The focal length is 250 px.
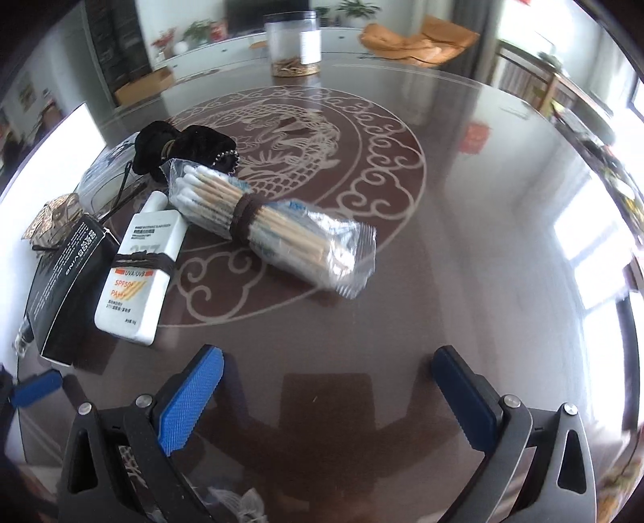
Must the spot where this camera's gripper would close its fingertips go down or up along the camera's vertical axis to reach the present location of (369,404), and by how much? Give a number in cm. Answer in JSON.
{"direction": "down", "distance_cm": 3.0}

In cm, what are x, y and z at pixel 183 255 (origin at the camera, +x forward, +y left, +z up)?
(15.8, 10.3, 1.6)

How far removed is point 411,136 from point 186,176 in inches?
8.74

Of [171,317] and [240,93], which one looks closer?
[171,317]

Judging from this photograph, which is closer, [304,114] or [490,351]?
[490,351]

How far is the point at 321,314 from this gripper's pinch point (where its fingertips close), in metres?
0.019

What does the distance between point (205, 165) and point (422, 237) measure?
169 millimetres

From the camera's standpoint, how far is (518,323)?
0.133 metres

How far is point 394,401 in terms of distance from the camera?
0.383 ft

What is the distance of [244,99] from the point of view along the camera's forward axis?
0.922 ft

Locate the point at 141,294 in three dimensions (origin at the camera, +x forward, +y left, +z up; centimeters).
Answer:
(12.3, 11.4, -1.1)

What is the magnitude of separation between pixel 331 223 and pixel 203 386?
0.364ft

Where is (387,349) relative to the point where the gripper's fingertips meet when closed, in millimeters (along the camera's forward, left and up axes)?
(1, -32, -3)

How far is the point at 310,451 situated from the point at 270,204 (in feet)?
0.452

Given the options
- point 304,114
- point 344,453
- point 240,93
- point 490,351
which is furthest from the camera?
point 240,93

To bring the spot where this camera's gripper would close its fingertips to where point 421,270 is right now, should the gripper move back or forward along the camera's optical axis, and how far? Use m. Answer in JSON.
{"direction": "forward", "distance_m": 0.023}

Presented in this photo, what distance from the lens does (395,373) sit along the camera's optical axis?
124 mm

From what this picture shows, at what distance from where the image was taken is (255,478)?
96 millimetres

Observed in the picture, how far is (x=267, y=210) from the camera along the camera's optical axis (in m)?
0.135

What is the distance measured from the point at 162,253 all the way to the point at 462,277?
0.655 ft

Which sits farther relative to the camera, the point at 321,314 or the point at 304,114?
the point at 304,114

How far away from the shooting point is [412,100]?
0.281m

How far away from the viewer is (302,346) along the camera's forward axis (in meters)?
0.131

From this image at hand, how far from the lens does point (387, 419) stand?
11.2 centimetres

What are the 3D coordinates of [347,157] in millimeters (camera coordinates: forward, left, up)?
(204, -20, 107)

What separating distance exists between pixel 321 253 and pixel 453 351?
8.5 cm

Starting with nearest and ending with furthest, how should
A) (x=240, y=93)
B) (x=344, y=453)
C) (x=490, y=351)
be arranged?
(x=344, y=453), (x=490, y=351), (x=240, y=93)
